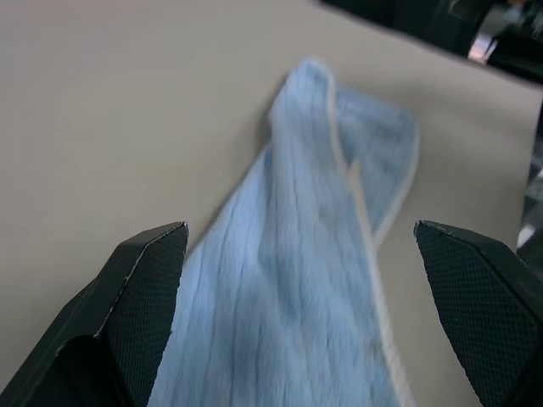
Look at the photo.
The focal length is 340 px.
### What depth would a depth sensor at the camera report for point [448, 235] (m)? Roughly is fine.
0.08

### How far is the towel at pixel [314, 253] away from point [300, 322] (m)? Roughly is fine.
0.04

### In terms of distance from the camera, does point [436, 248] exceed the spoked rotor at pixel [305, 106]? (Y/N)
Spoked rotor not found.

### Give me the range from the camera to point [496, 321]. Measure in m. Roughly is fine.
0.06

